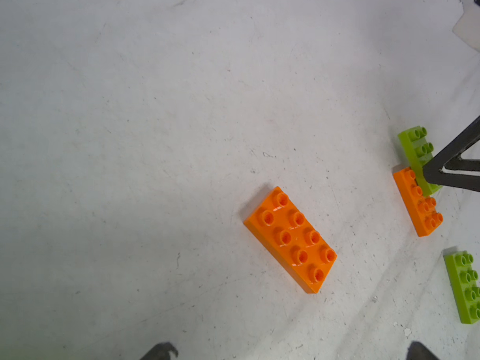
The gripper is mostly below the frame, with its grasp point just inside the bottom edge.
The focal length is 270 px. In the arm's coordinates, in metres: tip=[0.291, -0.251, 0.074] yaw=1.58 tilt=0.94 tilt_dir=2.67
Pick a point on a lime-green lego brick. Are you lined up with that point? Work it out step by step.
Lime-green lego brick: pixel (458, 261)
Going straight down, the gripper lands at: (217, 335)
Offset right in the image ≈ 0.243 m
Offset up in the image ≈ 0.050 m
Image right, in the arm's axes = (cos(yaw), sin(yaw)) = (cos(1.58), sin(1.58)) = (-0.009, 1.000)
Image up, in the arm's axes = (-sin(yaw), cos(yaw)) = (-1.000, -0.009)
Move = offset right × image right + offset up × image up = 0.243 × (-0.009, 1.000) + 0.050 × (-1.000, -0.009) = (-0.052, 0.243) m
Goal = tip + move = (0.291, -0.251) + (-0.052, 0.243) = (0.239, -0.008) m
Distance to move = √((-0.052)² + 0.243²) = 0.249 m
Lined up (within 0.02 m)? 0.249 ≥ 0.02, so no
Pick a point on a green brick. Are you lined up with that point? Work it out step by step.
Green brick: pixel (419, 149)
Going straight down, the gripper lands at: (217, 335)
Offset right in the image ≈ 0.187 m
Offset up in the image ≈ 0.146 m
Image right, in the arm's axes = (cos(yaw), sin(yaw)) = (cos(1.58), sin(1.58)) = (-0.009, 1.000)
Image up, in the arm's axes = (-sin(yaw), cos(yaw)) = (-1.000, -0.009)
Move = offset right × image right + offset up × image up = 0.187 × (-0.009, 1.000) + 0.146 × (-1.000, -0.009) = (-0.148, 0.186) m
Goal = tip + move = (0.291, -0.251) + (-0.148, 0.186) = (0.143, -0.065) m
Distance to move = √((-0.148)² + 0.186²) = 0.238 m
Lined up (within 0.02 m)? 0.238 ≥ 0.02, so no
